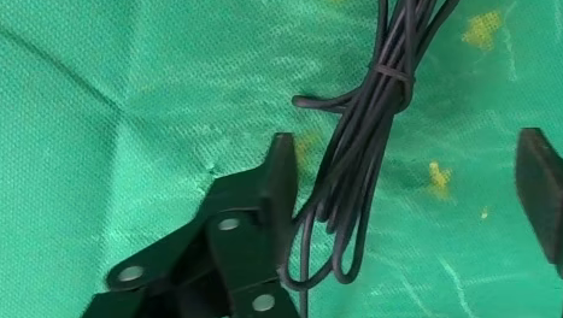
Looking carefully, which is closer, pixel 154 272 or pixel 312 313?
pixel 154 272

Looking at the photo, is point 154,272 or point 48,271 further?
point 48,271

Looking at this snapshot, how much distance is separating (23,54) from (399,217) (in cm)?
13.8

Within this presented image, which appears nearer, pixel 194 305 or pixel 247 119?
pixel 194 305

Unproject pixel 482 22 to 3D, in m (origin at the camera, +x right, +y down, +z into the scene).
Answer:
(0.071, -0.049, 0.176)

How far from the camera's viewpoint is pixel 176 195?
0.194m

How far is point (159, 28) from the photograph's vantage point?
0.172 metres

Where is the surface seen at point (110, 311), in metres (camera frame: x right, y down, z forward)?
(-0.028, 0.025, 0.095)

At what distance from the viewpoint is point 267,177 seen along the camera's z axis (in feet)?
0.425

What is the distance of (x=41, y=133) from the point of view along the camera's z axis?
7.20 inches

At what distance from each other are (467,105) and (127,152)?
0.395 ft

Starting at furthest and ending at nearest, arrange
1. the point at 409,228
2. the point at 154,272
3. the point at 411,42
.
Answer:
the point at 409,228 > the point at 411,42 > the point at 154,272

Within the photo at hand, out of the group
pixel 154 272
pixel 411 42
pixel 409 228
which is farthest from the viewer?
pixel 409 228

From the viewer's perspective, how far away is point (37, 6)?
0.552 ft

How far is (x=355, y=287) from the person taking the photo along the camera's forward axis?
0.213 meters

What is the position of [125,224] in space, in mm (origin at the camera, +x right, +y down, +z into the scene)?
(-53, 23, 197)

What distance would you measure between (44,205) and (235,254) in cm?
11.2

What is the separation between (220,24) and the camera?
0.172 meters

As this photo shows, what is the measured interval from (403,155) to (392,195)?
16 millimetres

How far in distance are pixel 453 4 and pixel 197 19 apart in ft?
0.276

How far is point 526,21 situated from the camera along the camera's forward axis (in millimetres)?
177

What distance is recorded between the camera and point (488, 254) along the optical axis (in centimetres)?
21.2

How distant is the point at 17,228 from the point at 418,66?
0.482 feet
